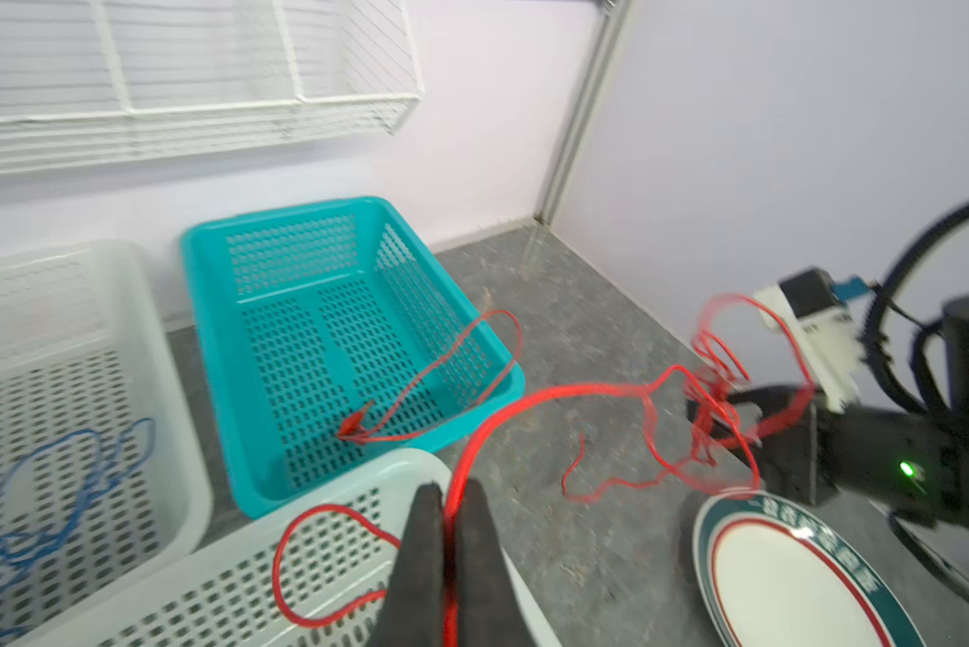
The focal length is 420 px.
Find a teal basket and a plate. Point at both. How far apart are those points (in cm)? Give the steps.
Teal basket: at (329, 306), depth ≈ 57.7 cm
Plate: at (793, 591), depth ≈ 40.2 cm
Difference in the image plane ≈ 54.3 cm
Depth difference = 57.7 − 40.2 = 17.5 cm
Straight-line distance = √(difference in the image plane² + depth difference²) = √(54.3² + 17.5²) = 57.1 cm
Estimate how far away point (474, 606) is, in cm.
6.2
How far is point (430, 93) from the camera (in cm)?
58.7
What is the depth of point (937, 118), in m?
0.434
